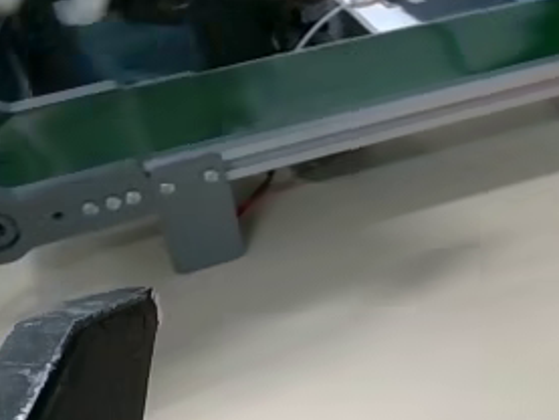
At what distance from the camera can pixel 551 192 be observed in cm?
42.4

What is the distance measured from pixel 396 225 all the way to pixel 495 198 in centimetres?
5.8

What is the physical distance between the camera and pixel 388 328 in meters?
0.354

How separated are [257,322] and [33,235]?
0.124 metres

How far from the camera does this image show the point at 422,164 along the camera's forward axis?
459 millimetres

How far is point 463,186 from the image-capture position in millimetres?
437

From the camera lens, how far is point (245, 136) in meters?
0.427

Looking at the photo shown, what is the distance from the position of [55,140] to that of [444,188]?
211 millimetres

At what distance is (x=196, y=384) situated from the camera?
1.119 ft

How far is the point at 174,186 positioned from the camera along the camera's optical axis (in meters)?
0.413

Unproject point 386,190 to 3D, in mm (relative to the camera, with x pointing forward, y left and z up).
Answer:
(442, -60, 10)

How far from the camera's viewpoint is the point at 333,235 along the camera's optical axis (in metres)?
0.413

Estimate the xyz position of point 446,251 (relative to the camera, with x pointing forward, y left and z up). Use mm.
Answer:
(395, -84, -21)

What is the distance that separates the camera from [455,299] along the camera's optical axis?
364 mm

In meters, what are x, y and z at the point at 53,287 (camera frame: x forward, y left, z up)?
(0.441, 0.121, -0.043)
